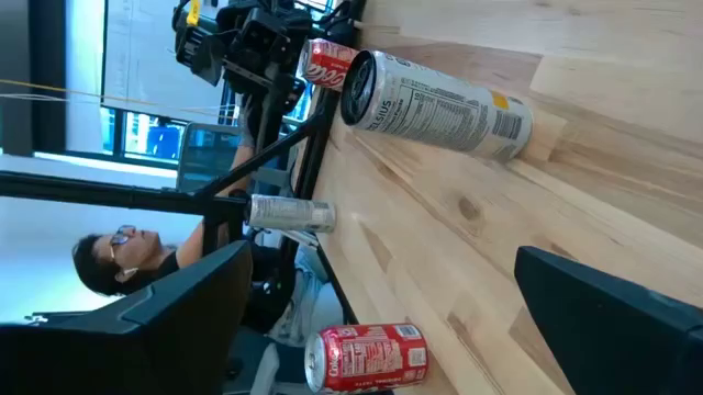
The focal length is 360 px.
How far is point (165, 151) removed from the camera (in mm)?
3103

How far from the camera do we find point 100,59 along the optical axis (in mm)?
2612

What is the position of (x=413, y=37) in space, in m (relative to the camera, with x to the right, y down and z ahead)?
(0.079, -0.223, 0.492)

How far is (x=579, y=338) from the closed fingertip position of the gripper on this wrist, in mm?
51

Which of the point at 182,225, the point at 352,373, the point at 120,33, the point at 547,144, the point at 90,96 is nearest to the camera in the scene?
the point at 547,144

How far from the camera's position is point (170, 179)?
124.57 inches

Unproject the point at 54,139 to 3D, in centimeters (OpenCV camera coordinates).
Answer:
(-241.6, -46.7, 280.6)

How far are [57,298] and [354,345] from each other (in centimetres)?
327.0

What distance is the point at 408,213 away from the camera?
1.501ft

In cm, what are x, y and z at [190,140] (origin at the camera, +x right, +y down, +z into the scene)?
(-120.3, -41.5, 256.1)

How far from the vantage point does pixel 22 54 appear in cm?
246.5

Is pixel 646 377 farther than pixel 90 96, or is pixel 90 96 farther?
pixel 90 96

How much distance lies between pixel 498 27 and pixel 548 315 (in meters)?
0.341

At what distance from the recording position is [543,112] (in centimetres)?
29.5

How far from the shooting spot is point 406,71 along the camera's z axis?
0.249 metres

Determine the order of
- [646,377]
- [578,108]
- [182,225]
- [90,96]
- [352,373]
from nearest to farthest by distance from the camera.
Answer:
1. [646,377]
2. [578,108]
3. [352,373]
4. [90,96]
5. [182,225]

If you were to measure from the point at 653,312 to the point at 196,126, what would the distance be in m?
2.828

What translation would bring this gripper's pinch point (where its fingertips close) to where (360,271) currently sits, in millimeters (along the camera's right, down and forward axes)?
(-4, 96, 445)

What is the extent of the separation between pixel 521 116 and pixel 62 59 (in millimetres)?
3325

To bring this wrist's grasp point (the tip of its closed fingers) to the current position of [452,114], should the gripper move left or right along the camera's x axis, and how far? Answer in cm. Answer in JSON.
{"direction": "right", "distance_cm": 6.0}

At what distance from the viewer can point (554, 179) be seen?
0.919ft

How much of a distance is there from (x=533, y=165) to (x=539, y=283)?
0.758 ft

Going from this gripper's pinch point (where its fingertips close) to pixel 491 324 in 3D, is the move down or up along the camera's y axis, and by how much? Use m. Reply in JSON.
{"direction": "down", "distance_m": 0.094}

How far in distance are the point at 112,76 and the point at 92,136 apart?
0.636 metres

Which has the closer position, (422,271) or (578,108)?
(578,108)

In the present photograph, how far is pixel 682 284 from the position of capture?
0.200 meters

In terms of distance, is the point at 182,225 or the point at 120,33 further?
the point at 182,225
